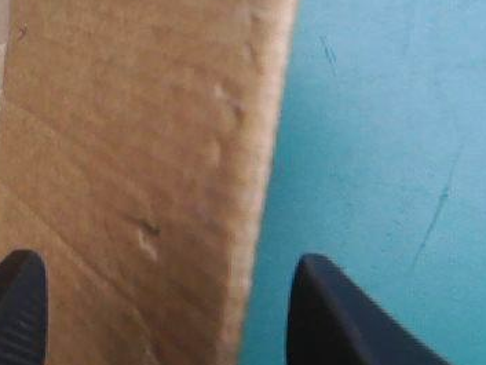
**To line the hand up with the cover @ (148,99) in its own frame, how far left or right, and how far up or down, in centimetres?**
0.3 left, then 3.5 up

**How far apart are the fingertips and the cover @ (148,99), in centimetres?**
3.6

